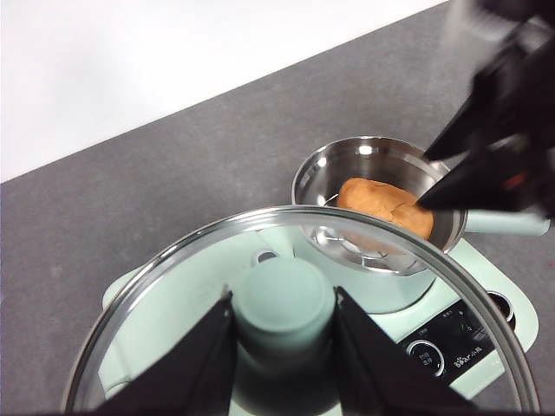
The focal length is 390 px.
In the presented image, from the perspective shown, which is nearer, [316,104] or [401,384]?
[401,384]

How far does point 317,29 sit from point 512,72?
1.788 ft

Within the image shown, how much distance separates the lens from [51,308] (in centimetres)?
45.3

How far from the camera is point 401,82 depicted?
694mm

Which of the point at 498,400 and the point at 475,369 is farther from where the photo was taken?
the point at 498,400

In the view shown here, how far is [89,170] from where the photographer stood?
58.8cm

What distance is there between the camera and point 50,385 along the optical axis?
400mm

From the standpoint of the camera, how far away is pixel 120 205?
543 millimetres

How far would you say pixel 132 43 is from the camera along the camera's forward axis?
1.807 ft

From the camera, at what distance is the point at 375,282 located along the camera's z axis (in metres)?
0.331

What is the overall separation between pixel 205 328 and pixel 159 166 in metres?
0.527

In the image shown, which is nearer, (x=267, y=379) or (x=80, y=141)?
(x=267, y=379)

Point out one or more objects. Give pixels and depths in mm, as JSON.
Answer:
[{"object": "potato", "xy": [383, 205], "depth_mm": 367}]

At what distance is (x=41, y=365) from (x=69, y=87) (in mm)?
357

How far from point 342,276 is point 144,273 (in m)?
0.202

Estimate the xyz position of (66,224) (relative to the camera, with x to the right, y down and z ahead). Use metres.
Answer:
(-0.290, 0.021, 0.528)

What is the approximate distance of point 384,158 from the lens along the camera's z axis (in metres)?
0.407

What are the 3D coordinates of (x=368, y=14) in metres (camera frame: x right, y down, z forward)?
(0.163, -0.374, 0.762)
